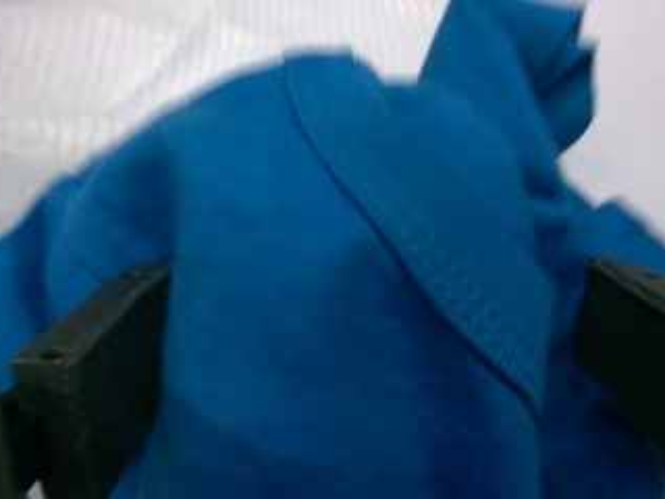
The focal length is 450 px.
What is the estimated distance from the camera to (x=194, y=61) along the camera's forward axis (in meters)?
0.216

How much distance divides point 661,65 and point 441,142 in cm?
22.5

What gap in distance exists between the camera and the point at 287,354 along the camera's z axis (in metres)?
0.067

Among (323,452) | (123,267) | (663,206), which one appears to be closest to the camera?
(323,452)

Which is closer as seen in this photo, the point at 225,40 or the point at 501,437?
the point at 501,437

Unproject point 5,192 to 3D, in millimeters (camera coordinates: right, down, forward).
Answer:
(-118, -21, 164)

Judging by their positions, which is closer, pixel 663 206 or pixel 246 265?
pixel 246 265

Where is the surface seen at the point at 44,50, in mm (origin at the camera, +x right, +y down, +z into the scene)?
(-131, -91, 207)

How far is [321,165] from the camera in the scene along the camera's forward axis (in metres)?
0.075

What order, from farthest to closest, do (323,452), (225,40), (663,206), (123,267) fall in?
(225,40) → (663,206) → (123,267) → (323,452)

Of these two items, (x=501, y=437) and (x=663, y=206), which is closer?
(x=501, y=437)

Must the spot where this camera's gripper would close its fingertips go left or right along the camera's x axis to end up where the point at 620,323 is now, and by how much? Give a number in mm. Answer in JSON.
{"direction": "right", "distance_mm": 42}

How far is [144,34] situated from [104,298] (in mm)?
197

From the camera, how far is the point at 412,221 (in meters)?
0.071

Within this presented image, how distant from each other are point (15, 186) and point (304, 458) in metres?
0.160

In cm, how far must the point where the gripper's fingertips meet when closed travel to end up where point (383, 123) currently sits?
4.4

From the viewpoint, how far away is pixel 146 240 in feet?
0.280

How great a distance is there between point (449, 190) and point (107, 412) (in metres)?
0.063

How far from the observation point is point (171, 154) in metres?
0.077

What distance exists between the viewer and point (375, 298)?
69mm

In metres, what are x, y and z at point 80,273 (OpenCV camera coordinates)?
(-0.048, 0.005, 0.087)

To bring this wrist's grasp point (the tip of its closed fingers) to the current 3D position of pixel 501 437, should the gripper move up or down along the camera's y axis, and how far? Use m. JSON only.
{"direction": "down", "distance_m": 0.021}

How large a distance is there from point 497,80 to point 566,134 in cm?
5.4

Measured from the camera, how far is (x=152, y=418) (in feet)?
0.247

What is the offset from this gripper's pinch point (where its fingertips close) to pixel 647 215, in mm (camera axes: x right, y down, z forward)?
(110, -20, 57)

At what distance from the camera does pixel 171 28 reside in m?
0.232
